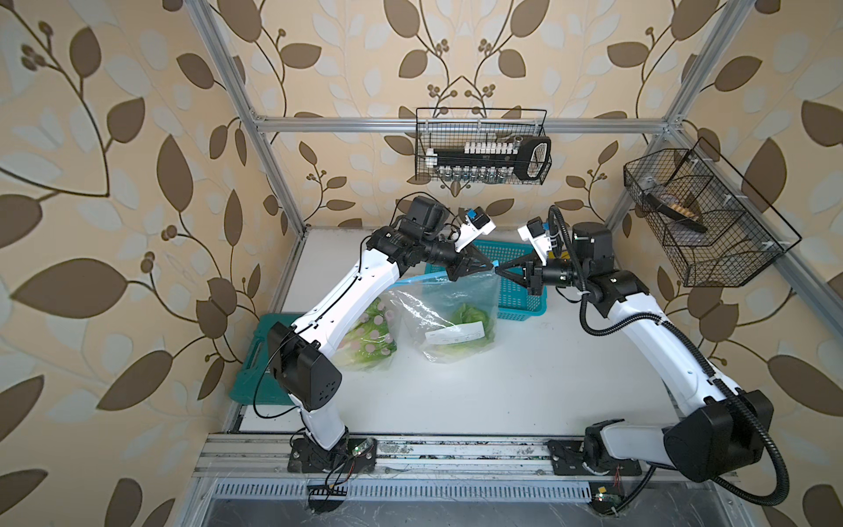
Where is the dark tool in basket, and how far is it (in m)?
(691, 223), 0.761 m
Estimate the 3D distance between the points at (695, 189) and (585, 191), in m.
0.352
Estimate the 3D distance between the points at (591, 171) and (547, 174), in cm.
30.5
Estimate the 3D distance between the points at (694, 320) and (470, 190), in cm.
75.0
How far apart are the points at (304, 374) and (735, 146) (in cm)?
100.9
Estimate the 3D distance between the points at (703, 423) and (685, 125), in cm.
84.1
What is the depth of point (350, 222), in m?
1.250
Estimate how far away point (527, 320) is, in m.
0.973
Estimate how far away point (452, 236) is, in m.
0.686
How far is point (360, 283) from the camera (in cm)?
50.5
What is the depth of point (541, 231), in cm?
63.1
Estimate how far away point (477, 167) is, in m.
0.881
